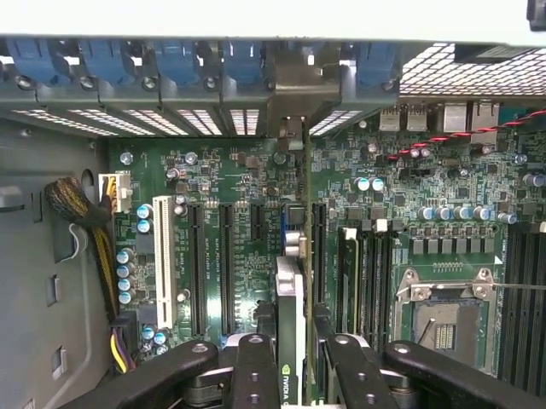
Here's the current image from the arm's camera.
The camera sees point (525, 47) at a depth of 0.079 meters.
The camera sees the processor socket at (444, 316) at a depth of 0.241 meters.
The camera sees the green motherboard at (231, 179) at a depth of 0.225 meters.
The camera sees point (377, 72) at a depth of 0.106 meters.
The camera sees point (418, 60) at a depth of 0.134 meters.
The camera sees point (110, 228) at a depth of 0.219 meters.
